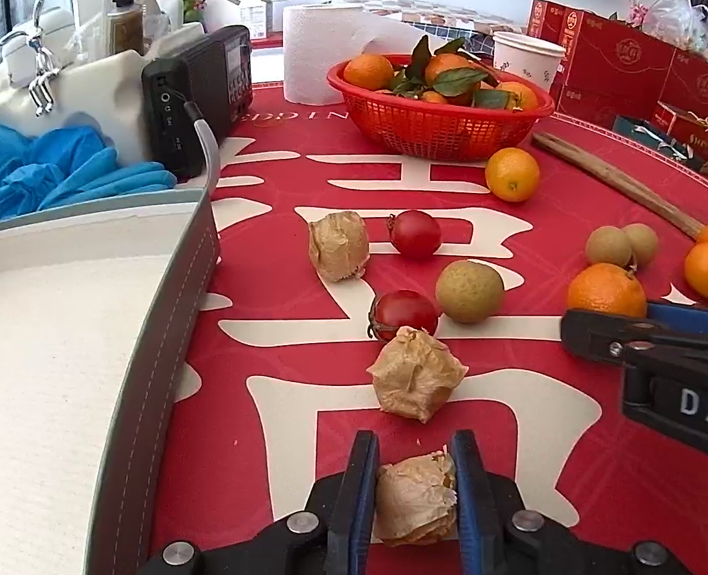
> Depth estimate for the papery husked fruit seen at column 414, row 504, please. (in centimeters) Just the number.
9.2
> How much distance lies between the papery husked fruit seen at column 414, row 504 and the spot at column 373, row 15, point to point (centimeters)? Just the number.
38.8
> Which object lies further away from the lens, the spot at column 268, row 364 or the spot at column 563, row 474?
spot at column 268, row 364
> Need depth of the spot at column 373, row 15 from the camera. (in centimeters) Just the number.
32.5
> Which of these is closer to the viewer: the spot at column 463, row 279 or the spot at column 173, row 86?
spot at column 463, row 279
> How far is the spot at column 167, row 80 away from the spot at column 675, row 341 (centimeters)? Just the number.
27.5
